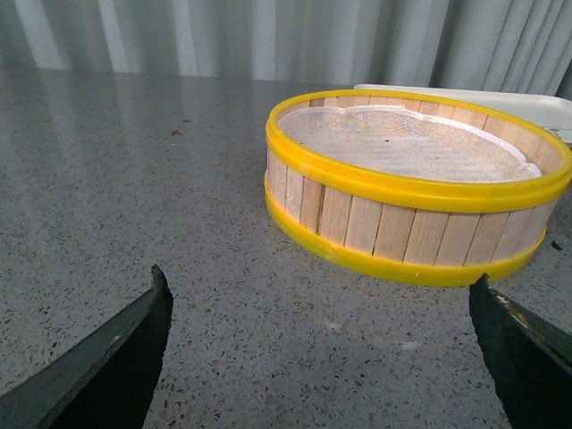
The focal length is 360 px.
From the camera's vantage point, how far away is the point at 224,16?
2.258 feet

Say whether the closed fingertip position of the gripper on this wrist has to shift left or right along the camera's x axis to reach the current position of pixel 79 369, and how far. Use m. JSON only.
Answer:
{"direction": "left", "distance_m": 0.047}

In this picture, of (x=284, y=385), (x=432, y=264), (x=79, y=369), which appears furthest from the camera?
(x=432, y=264)

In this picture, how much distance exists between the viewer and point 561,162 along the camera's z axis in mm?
227

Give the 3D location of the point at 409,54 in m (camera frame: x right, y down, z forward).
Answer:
(0.240, -0.319, 0.685)

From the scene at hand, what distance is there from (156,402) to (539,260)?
25.4 centimetres

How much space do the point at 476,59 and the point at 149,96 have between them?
60.8 cm

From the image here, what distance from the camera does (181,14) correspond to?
66.2 cm

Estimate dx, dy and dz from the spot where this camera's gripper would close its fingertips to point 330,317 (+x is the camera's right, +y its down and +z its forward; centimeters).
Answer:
(1.5, 3.1, 9.0)

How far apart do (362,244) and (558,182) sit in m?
0.118

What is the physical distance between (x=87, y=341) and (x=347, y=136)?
315mm

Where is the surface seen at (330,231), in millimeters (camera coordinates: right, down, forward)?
(28, 7, 222)

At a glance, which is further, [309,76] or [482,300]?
[309,76]

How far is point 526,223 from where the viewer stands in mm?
207

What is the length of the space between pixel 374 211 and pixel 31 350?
0.604ft

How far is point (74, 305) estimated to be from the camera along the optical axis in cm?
19.0

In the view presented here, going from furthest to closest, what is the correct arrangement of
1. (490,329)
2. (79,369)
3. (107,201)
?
(107,201), (490,329), (79,369)

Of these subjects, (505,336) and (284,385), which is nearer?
(505,336)

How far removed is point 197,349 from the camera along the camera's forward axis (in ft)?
0.557

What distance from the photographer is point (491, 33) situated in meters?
0.651

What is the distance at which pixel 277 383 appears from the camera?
156mm

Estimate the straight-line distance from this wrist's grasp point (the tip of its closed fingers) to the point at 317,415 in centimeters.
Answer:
7.3

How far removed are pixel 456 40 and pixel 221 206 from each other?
64.8 centimetres

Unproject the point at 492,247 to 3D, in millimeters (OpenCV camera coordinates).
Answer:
(120, 16, 207)

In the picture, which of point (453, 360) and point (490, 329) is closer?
point (490, 329)

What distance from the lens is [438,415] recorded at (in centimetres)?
14.6

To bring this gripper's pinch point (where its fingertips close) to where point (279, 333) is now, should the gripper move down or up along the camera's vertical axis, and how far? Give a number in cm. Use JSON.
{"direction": "down", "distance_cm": 3.6}
